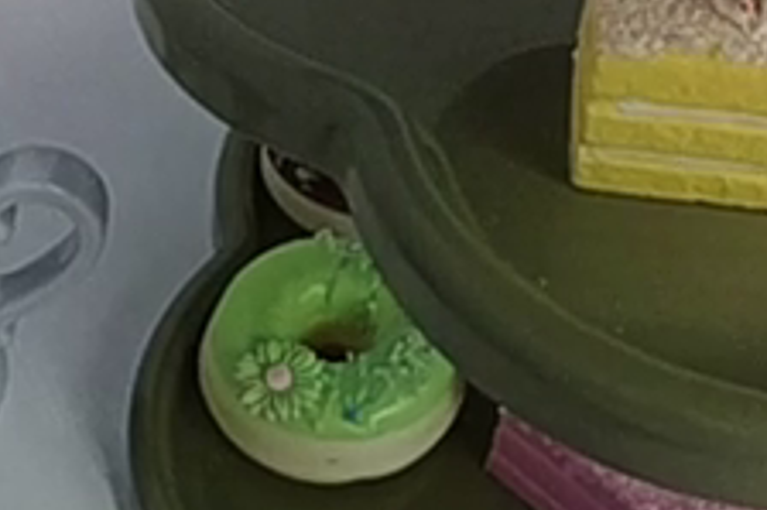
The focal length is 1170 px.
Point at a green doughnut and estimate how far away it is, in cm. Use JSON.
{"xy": [323, 381], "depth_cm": 28.2}
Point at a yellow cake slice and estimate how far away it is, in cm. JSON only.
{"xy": [703, 100], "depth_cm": 17.0}
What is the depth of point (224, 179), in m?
0.356
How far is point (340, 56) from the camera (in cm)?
20.5
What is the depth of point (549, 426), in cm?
16.4
